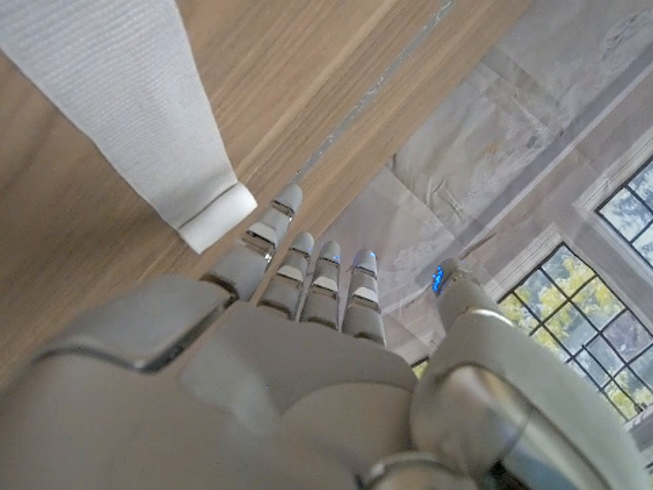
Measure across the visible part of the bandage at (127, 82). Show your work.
Physical size ≈ 5.4 cm
Endpoints: (79, 128), (184, 29)
Apparent size = √((184 − 79)² + (128 − 29)²) = 144 px
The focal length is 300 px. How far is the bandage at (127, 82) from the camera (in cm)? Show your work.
Depth = focal length × physical size / apparent size = 300 × 5.4 / 144 = 11.2 cm
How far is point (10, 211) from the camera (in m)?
0.118
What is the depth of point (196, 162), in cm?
17.7
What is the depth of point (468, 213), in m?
0.516
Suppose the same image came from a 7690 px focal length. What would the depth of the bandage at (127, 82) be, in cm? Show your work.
Depth = focal length × physical size / apparent size = 7690 × 5.4 / 144 = 288.4 cm
